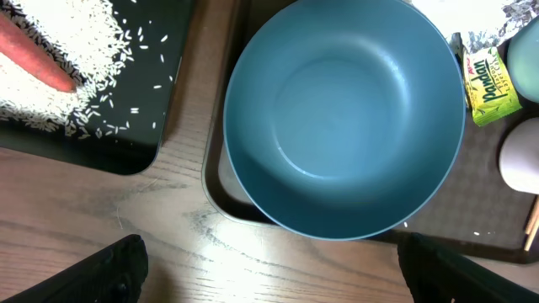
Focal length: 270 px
the carrot at [19, 49] sideways correction = left: 19.2 cm
the shallow black rectangular tray at [120, 154] sideways correction = left: 13.7 cm
tool tip to the shallow black rectangular tray at [120, 154] along axis = 15.1 cm
Gripper-view vertical move to the carrot at [19, 49] = up
gripper advance needed to reach the carrot at [19, 49] = 14.9 cm
